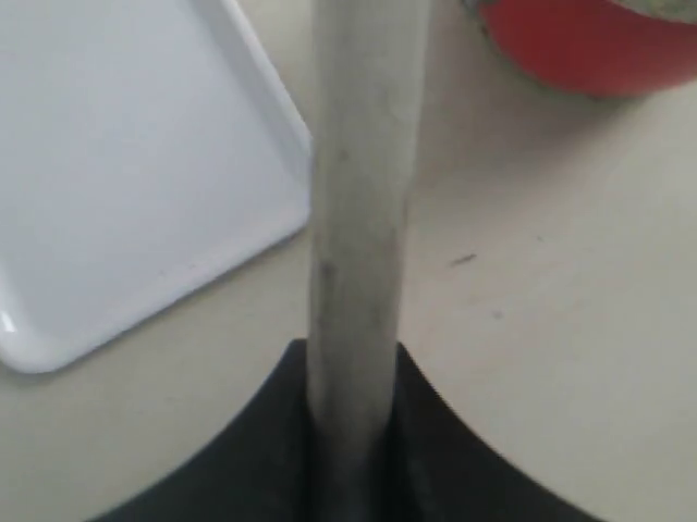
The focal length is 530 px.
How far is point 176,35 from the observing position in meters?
0.292

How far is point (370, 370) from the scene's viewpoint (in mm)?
76

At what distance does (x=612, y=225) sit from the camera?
0.262 m

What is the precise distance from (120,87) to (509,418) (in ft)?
0.874

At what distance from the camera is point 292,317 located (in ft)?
0.915

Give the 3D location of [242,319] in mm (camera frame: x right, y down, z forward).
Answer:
(-55, 43, 282)

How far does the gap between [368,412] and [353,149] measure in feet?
0.131

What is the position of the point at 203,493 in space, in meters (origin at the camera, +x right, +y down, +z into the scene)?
(-0.017, 0.030, 0.063)

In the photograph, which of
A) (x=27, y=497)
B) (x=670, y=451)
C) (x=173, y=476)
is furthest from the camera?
(x=27, y=497)

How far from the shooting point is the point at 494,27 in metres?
0.229

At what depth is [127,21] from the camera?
0.296 m

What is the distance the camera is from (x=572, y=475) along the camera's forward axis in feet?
0.848

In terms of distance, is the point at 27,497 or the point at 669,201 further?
the point at 27,497

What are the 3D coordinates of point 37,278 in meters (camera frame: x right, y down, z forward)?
(-0.167, 0.023, 0.293)

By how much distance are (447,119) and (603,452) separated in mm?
179

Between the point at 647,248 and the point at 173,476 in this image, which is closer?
the point at 173,476

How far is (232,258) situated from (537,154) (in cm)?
16.3

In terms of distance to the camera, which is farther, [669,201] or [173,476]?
[669,201]

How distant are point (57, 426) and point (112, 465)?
3.7cm

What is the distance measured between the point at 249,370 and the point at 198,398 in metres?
0.031

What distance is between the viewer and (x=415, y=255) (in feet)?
0.897

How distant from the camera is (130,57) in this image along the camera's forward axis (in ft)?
0.966

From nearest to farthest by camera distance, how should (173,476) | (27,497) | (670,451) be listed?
(173,476) → (670,451) → (27,497)
